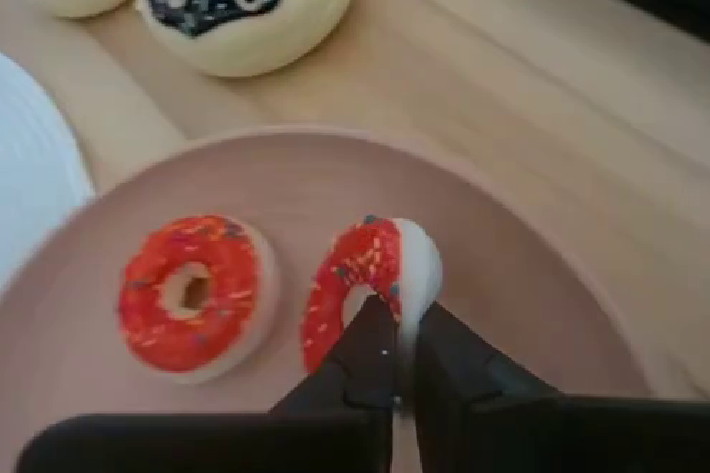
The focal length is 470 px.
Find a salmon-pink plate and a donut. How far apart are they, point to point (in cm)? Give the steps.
Salmon-pink plate: pixel (296, 179), depth: about 14.8 cm
Donut: pixel (201, 275), depth: about 13.6 cm
Offset across the image: about 3.9 cm
Depth offset = 14.8 - 13.6 = 1.2 cm
Distance = sqrt(offset across the image^2 + depth offset^2) = sqrt(3.9^2 + 1.2^2) = 4.1 cm
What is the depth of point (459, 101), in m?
0.150
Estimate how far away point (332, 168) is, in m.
0.143
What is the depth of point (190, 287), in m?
0.140
